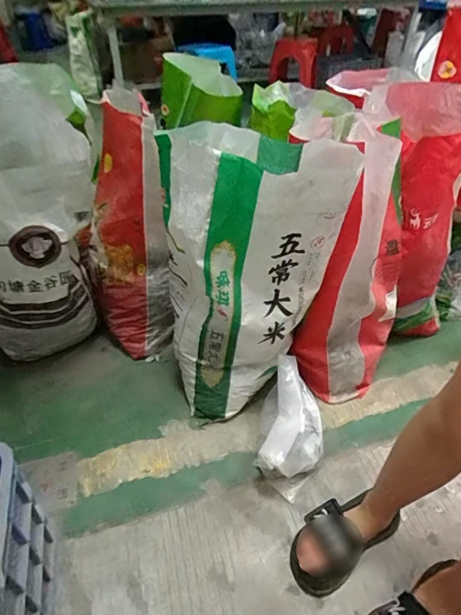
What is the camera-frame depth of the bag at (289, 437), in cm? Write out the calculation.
Edge pixels: (294, 357), (278, 492)
Actual size across the line of sight ≈ 29.7 cm
Size in the image = √((294 - 278)² + (492 - 357)²) = 136 px
Focal length ≈ 420 px
Distance = focal length · actual size / size in the image = 420 · 29.7 / 136 = 91.7 cm
